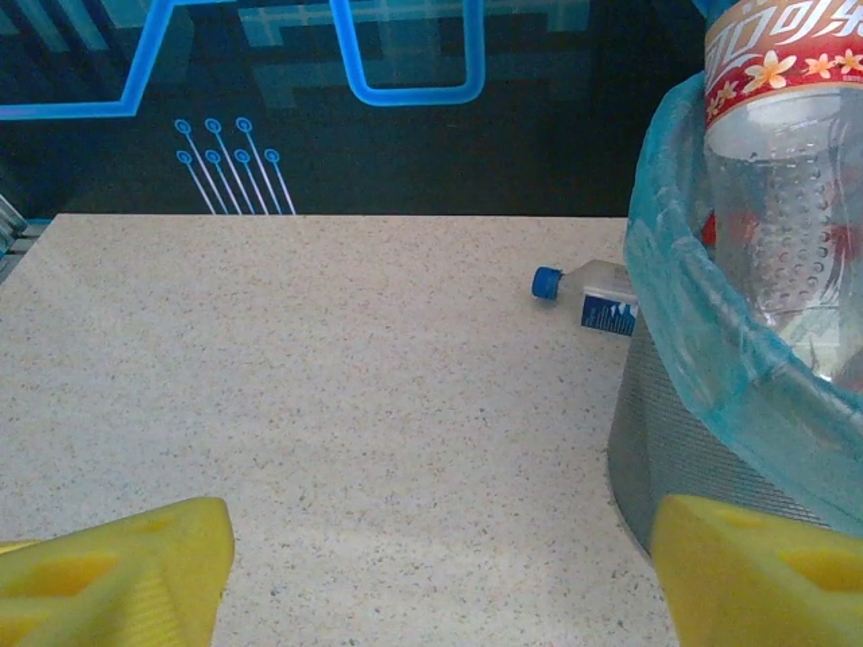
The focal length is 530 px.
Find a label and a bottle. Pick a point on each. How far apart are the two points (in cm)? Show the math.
Label: at (765, 46), depth: about 19.6 cm
Bottle: at (598, 286), depth: about 47.3 cm
Offset in the image plane: about 7.2 cm
Depth offset = 47.3 - 19.6 = 27.7 cm
Straight-line distance = sqrt(offset in the image plane^2 + depth offset^2) = sqrt(7.2^2 + 27.7^2) = 28.6 cm
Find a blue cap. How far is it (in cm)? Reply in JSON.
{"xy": [546, 276], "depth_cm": 50.4}
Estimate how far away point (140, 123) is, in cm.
58.2
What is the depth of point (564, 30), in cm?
44.8
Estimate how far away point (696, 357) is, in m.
0.18
